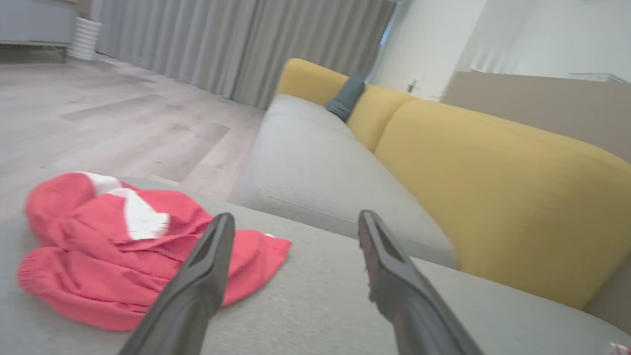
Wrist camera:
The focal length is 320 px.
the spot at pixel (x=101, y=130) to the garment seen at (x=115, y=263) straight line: 1.6 meters
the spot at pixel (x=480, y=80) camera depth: 1.6 meters
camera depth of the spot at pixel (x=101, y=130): 1.5 meters
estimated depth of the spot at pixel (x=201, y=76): 3.6 meters
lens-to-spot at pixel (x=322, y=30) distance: 3.6 meters
